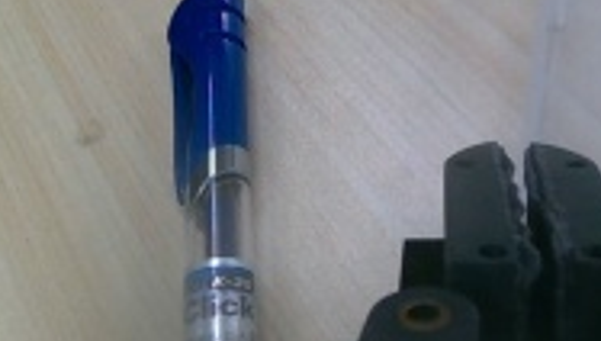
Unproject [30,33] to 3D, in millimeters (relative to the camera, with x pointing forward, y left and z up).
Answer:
(178, 61, 32)

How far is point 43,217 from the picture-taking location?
0.492ft

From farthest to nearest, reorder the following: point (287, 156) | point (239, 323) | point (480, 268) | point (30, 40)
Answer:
1. point (30, 40)
2. point (287, 156)
3. point (239, 323)
4. point (480, 268)

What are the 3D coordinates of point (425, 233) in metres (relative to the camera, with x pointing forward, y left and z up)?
(0.126, -0.023, -0.011)

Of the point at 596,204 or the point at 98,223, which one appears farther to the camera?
the point at 98,223

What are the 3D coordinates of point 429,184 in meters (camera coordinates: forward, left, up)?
(0.131, -0.025, -0.003)

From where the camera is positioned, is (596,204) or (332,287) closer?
(596,204)

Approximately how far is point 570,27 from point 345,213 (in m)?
0.062

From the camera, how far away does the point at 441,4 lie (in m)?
0.152

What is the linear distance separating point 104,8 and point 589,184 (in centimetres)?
12.9

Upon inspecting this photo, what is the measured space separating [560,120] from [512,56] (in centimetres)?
1.9

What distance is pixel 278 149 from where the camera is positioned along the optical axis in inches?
5.67

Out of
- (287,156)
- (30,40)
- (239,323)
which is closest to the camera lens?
(239,323)

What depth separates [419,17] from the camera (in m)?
0.152

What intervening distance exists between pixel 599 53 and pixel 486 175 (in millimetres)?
63

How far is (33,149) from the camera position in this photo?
0.160 m

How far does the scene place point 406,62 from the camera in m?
0.147

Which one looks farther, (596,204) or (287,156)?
(287,156)

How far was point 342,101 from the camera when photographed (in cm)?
14.6

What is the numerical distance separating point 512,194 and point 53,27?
0.418ft

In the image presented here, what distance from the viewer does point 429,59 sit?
145mm

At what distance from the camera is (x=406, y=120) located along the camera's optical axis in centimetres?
14.0
